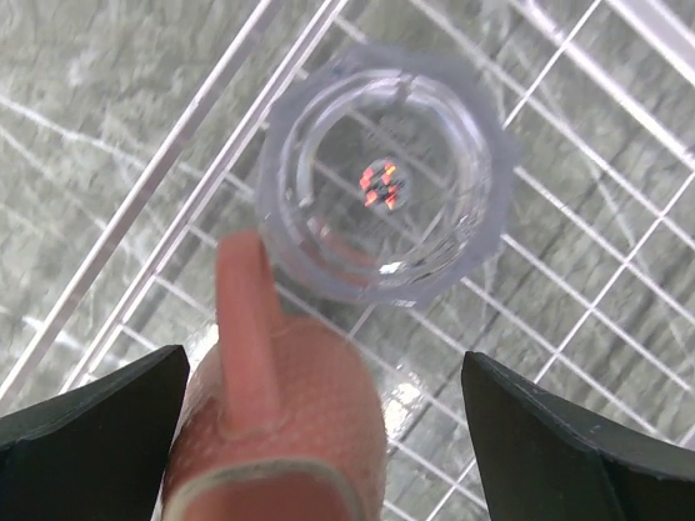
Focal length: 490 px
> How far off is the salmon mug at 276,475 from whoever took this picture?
about 4.6 in
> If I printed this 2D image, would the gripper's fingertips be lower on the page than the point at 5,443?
no
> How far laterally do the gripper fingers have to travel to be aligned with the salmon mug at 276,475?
left by 0.4 in
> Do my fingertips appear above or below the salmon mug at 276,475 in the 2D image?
above
